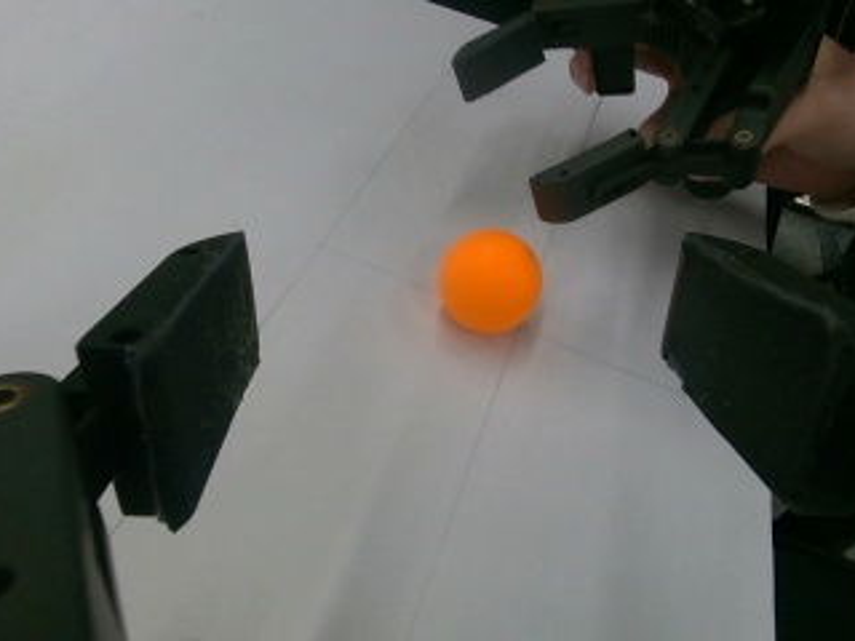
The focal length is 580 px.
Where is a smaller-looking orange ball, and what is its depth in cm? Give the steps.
Position in the image: (490, 265)
Edge pixels: (439, 281), (541, 281)
Apparent size = 541 - 439 = 102 px
Actual size ≈ 3.8 cm
Depth = focal length · actual size / apparent size = 580 · 3.8 / 102 = 21.6 cm
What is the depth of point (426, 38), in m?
0.379
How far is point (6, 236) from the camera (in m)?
0.226
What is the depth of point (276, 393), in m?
0.206
